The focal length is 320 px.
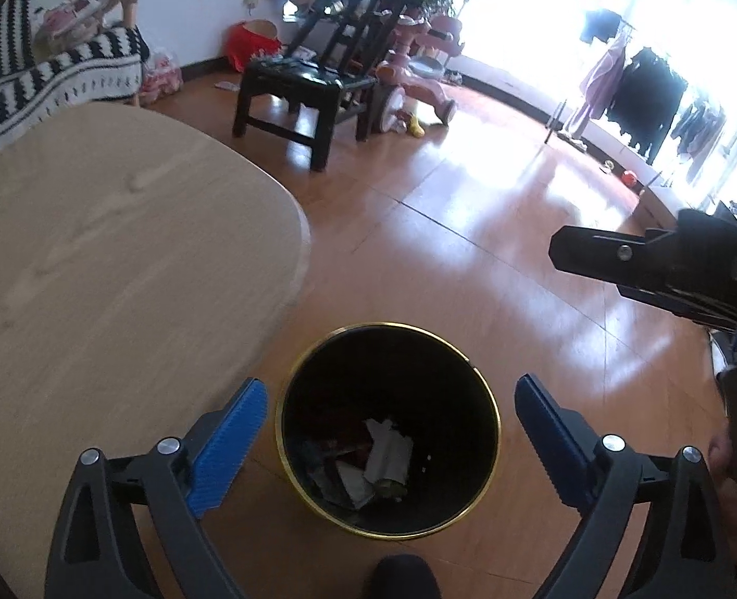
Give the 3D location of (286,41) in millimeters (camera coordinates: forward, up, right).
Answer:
(1654, 1801, -618)

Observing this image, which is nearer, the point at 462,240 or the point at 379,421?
the point at 379,421

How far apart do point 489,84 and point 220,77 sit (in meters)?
2.31

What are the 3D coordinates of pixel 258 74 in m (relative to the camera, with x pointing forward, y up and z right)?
(0.839, 0.751, -0.386)

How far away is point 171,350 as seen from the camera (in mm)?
119

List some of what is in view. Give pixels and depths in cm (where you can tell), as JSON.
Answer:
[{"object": "black bin", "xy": [441, 364], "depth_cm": 38.9}, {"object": "table", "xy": [100, 244]}]

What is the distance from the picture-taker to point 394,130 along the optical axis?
128.5 cm

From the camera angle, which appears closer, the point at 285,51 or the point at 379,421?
the point at 379,421

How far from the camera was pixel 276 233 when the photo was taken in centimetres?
17.0

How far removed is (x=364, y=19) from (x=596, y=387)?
1470 millimetres

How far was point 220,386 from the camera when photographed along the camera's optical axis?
0.12 meters

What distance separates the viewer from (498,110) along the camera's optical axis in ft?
6.86

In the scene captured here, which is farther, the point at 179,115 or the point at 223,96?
the point at 223,96

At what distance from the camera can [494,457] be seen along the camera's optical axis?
302 mm

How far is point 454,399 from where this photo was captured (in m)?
0.40

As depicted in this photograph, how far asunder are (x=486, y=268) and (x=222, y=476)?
889 millimetres

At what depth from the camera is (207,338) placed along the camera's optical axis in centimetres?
12.6

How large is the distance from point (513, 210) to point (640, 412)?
0.88 meters
